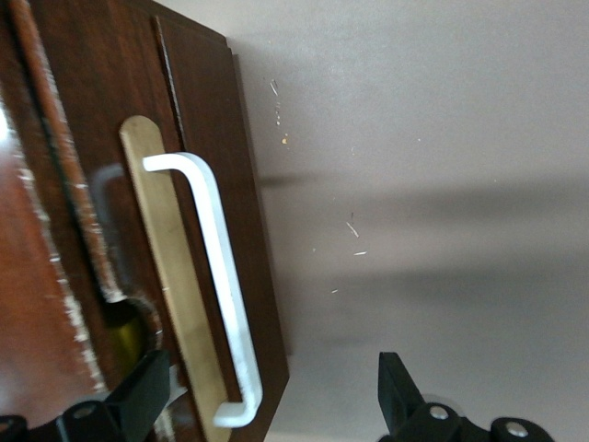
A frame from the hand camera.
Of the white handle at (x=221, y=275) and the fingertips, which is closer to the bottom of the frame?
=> The fingertips.
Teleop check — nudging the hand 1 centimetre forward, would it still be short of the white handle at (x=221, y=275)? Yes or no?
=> Yes.
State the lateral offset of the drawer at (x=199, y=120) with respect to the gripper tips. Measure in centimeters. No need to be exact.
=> Left 6 centimetres.
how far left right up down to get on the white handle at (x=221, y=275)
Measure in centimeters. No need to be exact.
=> Left 3 centimetres; up 3 centimetres.
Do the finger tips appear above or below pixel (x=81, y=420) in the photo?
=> Above.
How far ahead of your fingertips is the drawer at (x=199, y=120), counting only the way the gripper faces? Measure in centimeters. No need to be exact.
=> 9 centimetres.
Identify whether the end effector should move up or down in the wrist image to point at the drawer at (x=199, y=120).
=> Up.
